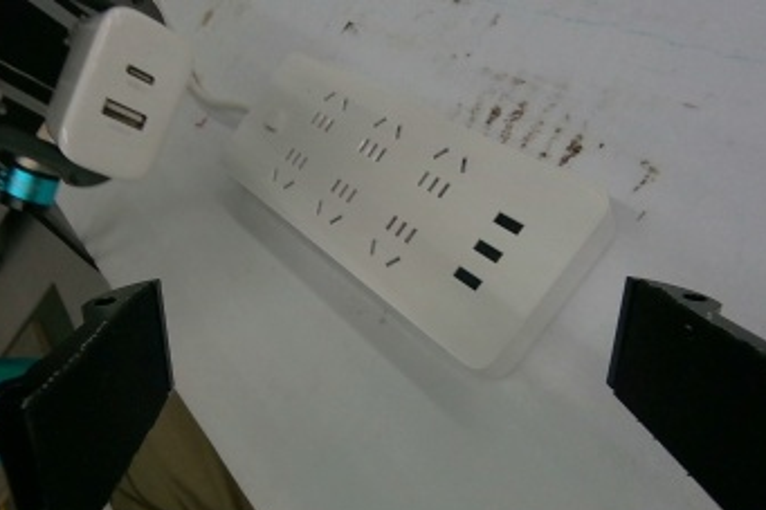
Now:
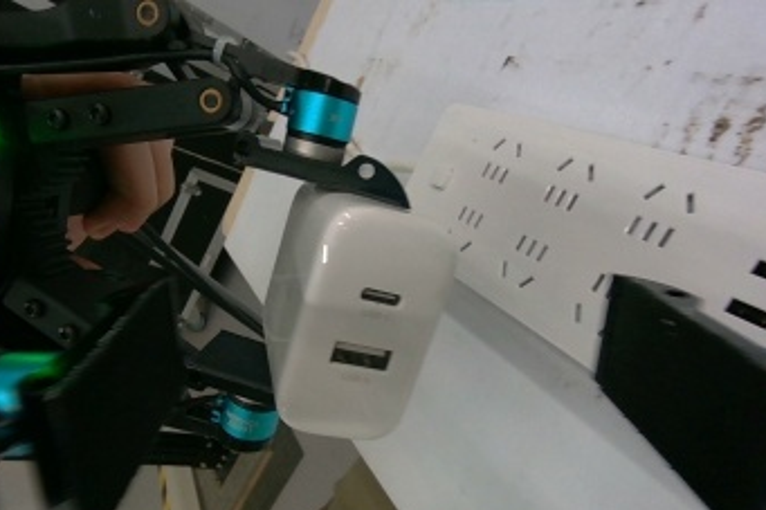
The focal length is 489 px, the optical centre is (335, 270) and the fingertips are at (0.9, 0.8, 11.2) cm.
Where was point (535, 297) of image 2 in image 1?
[343, 234]
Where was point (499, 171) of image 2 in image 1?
[326, 121]
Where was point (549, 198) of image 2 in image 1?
[363, 150]
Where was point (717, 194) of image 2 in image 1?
[483, 161]
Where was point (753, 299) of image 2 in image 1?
[491, 241]
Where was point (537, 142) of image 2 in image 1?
[361, 100]
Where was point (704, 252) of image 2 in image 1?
[467, 204]
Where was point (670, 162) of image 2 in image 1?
[456, 133]
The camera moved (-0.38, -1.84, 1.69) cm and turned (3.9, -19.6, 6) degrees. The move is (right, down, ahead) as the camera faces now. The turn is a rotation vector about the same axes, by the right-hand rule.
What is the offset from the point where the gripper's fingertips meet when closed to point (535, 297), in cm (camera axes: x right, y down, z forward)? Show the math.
Same point in image 1: (343, 234)
Lens distortion: small
With the camera's turn undone = (343, 234) rotated by (-3.9, 19.6, -6) degrees = (515, 256)
Shift in y = 256 - 297 = -41 px
Pixels from centre = 256 - 270 = -14 px
Depth = (focal length * move down - pixels from centre * move ahead) / shift = (489 * (-1.84) - (-14) * 1.69) / (-41) = (-899.76 - (-23.66)) / (-41) = -876.1 / (-41) = 21.4 cm
Right of the camera = (x - centre x) * depth / focal length = (535 - 335) * 21.4 / 489 = 8.8 cm
Down from the camera = (y - centre y) * depth / focal length = (297 - 270) * 21.4 / 489 = 1.2 cm
From the fingertips = (right, down, depth) - fingertips = (8.8, 1.2, 21.4) - (0.9, 0.8, 11.2) = (7.9, 0.4, 10.2) cm
Between the fingers? no
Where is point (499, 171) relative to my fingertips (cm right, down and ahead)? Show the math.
Same point in image 1: (326, 121)
Lens distortion: small
With the camera's turn undone = (326, 121) rotated by (-3.9, 19.6, -6) degrees = (483, 143)
Shift in y = 143 - 171 = -28 px
Pixels from centre = 143 - 270 = -127 px
Depth = (focal length * move down - pixels from centre * move ahead) / shift = (489 * (-1.84) - (-127) * 1.69) / (-28) = (-899.76 - (-214.63)) / (-28) = -685.13 / (-28) = 24.5 cm
Right of the camera = (x - centre x) * depth / focal length = (499 - 335) * 24.5 / 489 = 8.2 cm
Down from the camera = (y - centre y) * depth / focal length = (171 - 270) * 24.5 / 489 = -5.0 cm
From the fingertips = (right, down, depth) - fingertips = (8.2, -5.0, 24.5) - (0.9, 0.8, 11.2) = (7.3, -5.8, 13.3) cm
Between the fingers? no
